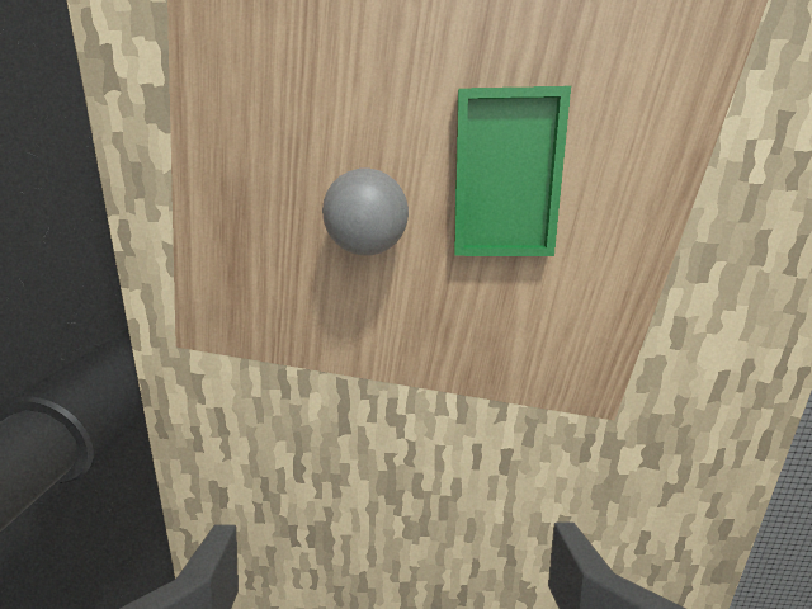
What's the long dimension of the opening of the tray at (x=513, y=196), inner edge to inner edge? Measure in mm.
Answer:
96
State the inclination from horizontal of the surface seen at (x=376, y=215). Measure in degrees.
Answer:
22
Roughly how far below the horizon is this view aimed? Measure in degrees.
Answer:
70
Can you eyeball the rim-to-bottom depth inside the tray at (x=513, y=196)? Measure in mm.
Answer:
8
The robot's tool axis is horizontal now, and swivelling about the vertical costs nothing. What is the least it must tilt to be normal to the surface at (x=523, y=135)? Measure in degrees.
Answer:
90
